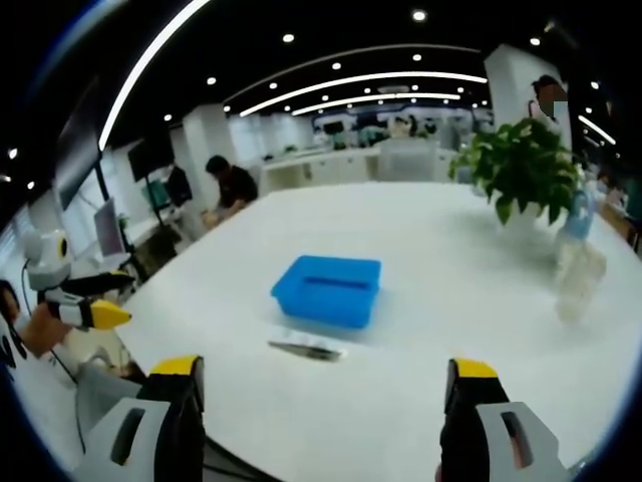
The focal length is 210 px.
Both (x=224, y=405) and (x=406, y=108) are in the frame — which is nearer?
(x=224, y=405)

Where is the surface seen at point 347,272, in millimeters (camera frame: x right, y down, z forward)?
(47, 33, 411)

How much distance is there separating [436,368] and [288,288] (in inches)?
11.32

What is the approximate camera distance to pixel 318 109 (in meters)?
5.029

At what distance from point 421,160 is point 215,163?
5.739 feet

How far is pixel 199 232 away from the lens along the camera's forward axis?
2.166 metres

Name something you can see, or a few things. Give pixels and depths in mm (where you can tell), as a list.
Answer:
- plastic bottle (578, 266)
- container (325, 289): 413 mm

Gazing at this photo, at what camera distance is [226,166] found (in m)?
1.737

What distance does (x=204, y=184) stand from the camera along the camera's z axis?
3.530m

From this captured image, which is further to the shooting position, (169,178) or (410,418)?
(169,178)

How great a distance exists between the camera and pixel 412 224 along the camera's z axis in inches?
23.16

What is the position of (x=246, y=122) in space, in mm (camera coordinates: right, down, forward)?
(-1973, -3411, 4418)

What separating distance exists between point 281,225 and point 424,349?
2.066 ft

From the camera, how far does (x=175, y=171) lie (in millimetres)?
2014

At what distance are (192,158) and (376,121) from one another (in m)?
4.347

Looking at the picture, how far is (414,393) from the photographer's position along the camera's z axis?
0.210m

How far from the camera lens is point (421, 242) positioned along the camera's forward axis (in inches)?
19.66

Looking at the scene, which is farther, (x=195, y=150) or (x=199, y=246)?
(x=195, y=150)
